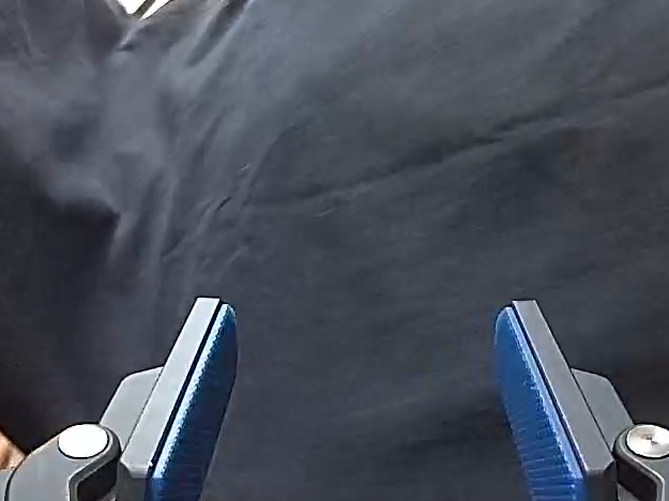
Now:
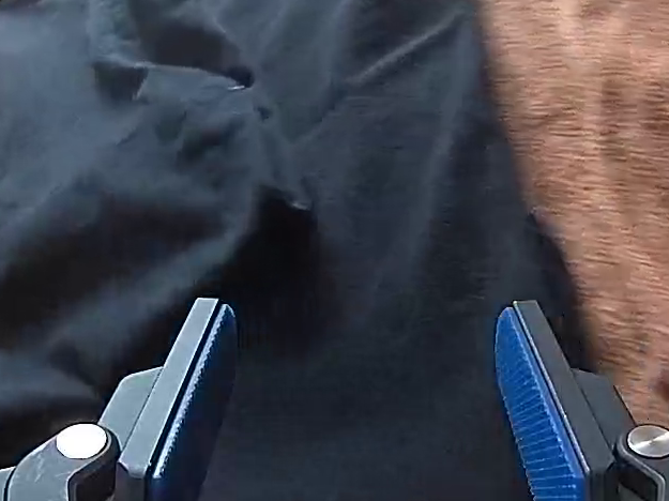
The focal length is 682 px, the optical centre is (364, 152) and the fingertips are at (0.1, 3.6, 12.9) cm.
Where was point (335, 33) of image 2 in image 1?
out of view
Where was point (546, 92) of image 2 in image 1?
out of view
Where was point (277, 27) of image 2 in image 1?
out of view
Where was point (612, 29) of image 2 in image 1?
out of view
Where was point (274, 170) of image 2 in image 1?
[614, 118]
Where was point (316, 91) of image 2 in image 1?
out of view
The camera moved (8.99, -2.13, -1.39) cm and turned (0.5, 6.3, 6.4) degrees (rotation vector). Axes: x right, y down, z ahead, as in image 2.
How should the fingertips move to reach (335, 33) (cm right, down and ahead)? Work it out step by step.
In image 1: out of view, so can't triangulate
Depth ≈ 24.9 cm
Right of the camera = (x − centre x) × depth ÷ focal length = (335 − 364) × 24.9 ÷ 682 = -1.1 cm
Down from the camera = (y − centre y) × depth ÷ focal length = (33 − 152) × 24.9 ÷ 682 = -4.3 cm
Offset = (right, down, depth) − fingertips = (-1.1, -4.3, 24.9) − (0.1, 3.6, 12.9) = (-1.2, -7.9, 12.0) cm
Between the fingers? no
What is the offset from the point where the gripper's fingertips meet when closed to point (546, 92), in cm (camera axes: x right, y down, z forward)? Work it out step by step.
In image 1: out of view, so can't triangulate
Depth ≈ 19.2 cm
Right of the camera ≈ 5.3 cm
Down from the camera ≈ -1.7 cm
Offset = (right, down, depth) − fingertips = (5.3, -1.7, 19.2) − (0.1, 3.6, 12.9) = (5.2, -5.3, 6.3) cm
Between the fingers? no
